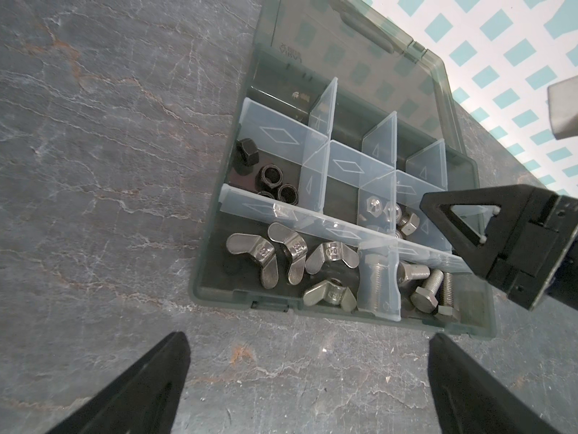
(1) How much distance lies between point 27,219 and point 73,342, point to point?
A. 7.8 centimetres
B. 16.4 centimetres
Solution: A
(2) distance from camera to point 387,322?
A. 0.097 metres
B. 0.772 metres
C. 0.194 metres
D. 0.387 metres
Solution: C
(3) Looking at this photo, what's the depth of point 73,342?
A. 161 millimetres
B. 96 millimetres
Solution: A
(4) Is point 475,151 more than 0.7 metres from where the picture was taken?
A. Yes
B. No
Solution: B
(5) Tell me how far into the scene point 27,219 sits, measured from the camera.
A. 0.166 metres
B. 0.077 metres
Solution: A
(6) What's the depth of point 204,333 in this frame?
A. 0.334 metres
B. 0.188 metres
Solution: B
